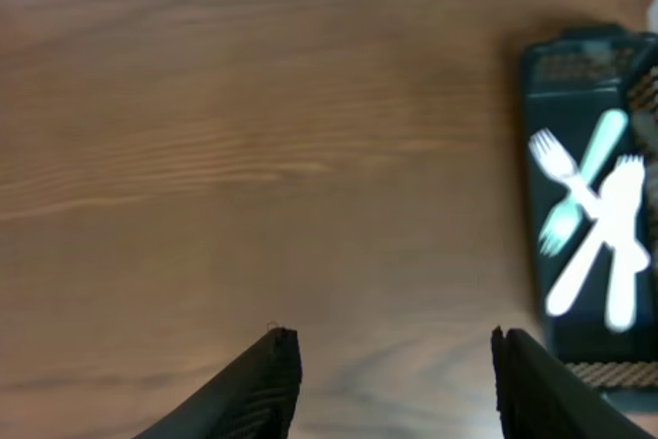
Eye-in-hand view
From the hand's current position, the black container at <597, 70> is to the right.
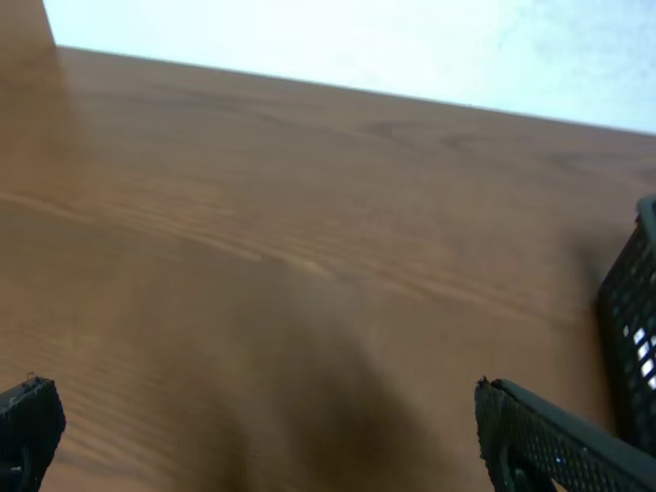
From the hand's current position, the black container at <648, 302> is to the right.
